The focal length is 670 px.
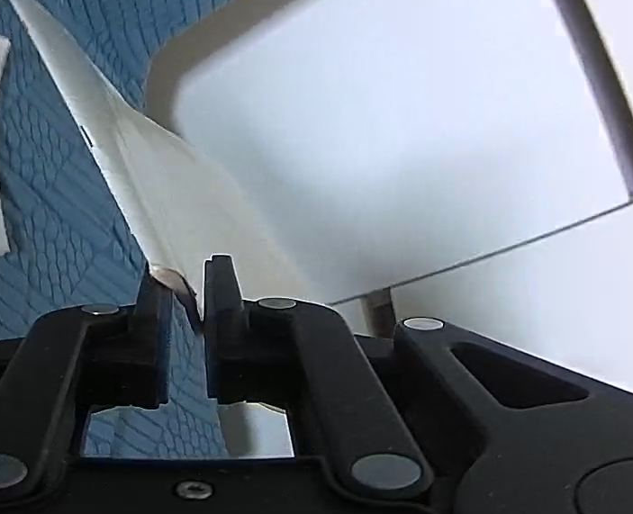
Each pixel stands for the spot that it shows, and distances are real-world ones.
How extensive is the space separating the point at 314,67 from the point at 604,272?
13.32 inches

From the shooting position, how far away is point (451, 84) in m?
0.58

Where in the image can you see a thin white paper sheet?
[106,123]

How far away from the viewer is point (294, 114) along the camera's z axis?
65.2cm

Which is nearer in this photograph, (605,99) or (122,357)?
(122,357)

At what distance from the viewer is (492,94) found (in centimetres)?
56.8

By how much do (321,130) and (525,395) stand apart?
1.861ft

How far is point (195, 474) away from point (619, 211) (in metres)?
0.51

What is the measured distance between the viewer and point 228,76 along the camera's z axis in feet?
2.24

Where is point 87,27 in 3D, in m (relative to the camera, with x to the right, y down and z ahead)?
(-0.176, -0.177, 0.482)

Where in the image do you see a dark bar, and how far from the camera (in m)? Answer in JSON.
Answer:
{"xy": [574, 15], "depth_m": 0.530}

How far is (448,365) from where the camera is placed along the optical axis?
0.302ft

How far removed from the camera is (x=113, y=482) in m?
0.06

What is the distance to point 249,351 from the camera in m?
0.11

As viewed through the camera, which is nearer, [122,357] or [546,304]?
[122,357]

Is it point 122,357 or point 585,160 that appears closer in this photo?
point 122,357

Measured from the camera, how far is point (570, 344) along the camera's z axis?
51.9cm

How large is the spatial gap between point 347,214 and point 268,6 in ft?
0.77

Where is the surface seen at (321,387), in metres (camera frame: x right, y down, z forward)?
(0.001, 0.017, 0.085)
